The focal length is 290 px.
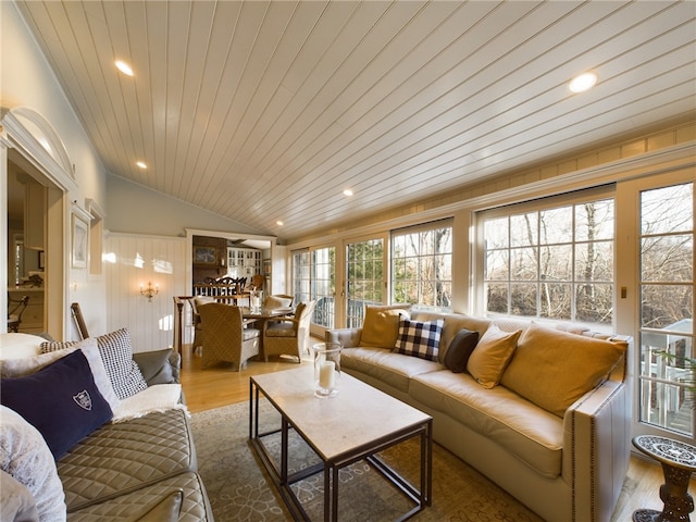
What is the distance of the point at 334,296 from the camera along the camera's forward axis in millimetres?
5020

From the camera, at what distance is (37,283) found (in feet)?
9.87

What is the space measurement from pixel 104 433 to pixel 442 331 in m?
2.44

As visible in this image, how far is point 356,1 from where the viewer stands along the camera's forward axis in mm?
1240

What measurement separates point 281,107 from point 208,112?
73 cm

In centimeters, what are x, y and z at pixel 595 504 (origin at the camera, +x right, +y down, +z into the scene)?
(108, 106, 124)

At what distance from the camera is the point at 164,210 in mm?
5320

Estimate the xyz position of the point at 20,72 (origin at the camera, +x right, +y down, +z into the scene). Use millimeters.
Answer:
(-1984, -1142, 1726)

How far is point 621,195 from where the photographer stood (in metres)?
1.97

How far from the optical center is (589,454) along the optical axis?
4.08 ft

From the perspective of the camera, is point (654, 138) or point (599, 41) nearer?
point (599, 41)

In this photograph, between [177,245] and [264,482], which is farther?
[177,245]

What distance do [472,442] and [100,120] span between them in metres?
4.32

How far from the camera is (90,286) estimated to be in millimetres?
3615

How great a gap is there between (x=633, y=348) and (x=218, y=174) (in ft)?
14.2

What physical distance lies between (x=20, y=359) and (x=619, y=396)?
9.59 ft

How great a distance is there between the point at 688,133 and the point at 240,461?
11.1 ft

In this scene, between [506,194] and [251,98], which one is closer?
[251,98]

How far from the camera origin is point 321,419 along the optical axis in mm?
1460

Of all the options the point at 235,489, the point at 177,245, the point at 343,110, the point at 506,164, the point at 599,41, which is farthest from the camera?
the point at 177,245

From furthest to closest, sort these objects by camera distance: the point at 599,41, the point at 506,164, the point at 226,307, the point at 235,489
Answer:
the point at 226,307
the point at 506,164
the point at 235,489
the point at 599,41

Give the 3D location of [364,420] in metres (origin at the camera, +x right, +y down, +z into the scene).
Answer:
(0.09, 0.81, 1.44)

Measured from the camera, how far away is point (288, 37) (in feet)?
4.84
